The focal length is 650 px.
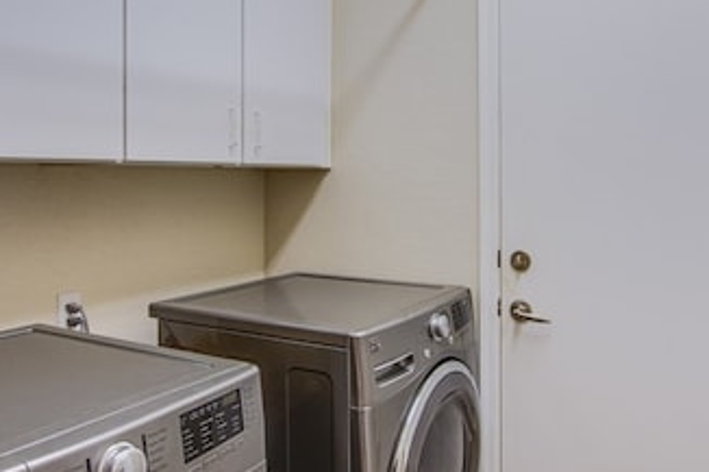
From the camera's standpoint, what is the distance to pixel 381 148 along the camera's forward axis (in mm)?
2258

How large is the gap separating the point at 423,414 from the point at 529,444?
592 mm

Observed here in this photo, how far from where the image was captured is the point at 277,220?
251 centimetres

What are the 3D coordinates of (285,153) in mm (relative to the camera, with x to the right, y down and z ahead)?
(-219, -272, 2077)

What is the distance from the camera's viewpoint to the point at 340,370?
1.53 meters

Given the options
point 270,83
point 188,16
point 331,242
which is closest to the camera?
point 188,16

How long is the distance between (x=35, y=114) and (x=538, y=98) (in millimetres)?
1394

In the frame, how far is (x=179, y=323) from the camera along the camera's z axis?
1.81 meters

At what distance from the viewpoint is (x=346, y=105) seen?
2.31 m

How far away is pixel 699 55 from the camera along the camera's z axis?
5.68ft

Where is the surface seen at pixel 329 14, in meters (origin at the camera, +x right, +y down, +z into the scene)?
(-0.09, -0.81, 2.28)

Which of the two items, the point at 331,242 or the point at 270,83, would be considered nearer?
the point at 270,83

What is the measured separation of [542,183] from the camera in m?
1.99

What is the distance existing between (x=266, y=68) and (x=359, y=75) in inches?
17.1

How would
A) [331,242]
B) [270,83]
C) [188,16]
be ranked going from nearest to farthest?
[188,16] < [270,83] < [331,242]

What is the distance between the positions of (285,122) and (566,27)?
3.01 ft

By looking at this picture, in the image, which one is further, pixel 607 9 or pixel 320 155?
pixel 320 155

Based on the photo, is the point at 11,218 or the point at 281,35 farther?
the point at 281,35

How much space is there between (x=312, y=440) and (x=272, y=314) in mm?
338

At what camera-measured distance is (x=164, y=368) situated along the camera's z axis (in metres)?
1.25

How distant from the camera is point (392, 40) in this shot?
7.22 ft

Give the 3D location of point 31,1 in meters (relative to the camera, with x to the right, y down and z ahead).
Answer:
(-0.65, -0.48, 1.29)

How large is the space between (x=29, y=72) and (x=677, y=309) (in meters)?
1.74
